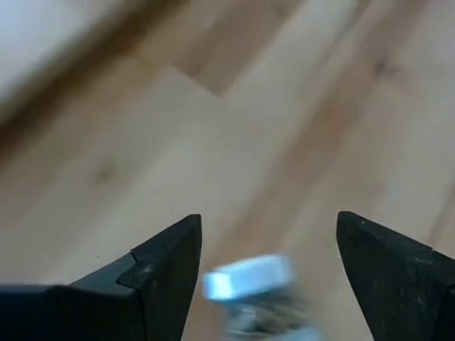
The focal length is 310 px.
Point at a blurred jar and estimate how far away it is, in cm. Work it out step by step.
Pixel: (250, 289)
Edge pixels: (227, 321), (297, 292)
Size in the image = √((297 − 227)² + (321 − 292)²) = 76 px
Actual size ≈ 4.4 cm
Distance from the camera = focal length × actual size ÷ size in the image = 310 × 4.4 ÷ 76 = 17.9 cm
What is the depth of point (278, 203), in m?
0.196
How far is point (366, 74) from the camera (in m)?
0.239
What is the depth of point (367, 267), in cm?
8.4
